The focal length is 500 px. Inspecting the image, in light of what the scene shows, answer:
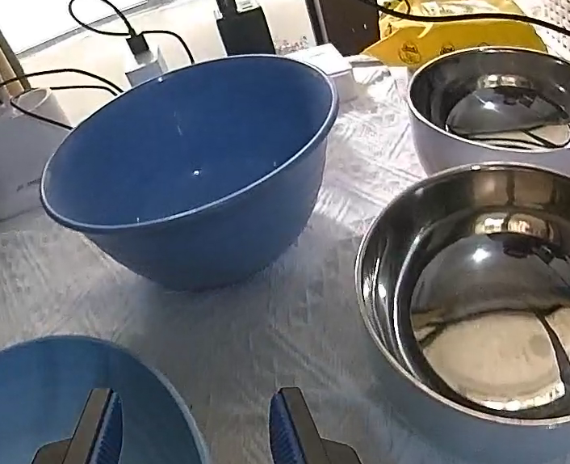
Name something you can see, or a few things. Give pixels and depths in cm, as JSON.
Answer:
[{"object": "yellow bag", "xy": [453, 33], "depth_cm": 32.9}, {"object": "pale shell", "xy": [509, 116], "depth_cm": 26.3}, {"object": "light blue shell", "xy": [512, 298], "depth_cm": 17.9}]

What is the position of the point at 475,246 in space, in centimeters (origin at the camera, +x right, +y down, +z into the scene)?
(7.9, 0.5, 19.3)

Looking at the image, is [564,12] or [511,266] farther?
[564,12]

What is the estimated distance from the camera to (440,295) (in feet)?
0.614

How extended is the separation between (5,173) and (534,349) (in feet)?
1.387

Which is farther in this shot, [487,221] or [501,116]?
[501,116]

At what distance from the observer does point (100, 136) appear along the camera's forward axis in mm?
292

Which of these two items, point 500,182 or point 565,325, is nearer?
point 565,325

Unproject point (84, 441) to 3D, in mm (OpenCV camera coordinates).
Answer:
(-38, 41, 86)

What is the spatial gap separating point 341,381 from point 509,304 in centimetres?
8.2

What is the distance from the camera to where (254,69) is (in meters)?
0.300

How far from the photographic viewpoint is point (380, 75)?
0.417m

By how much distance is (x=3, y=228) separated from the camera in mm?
368

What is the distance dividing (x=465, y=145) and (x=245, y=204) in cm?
10.2

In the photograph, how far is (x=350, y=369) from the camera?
8.60 inches

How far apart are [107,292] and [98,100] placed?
0.832 feet

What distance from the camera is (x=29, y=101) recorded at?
403 mm

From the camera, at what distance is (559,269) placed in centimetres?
17.4
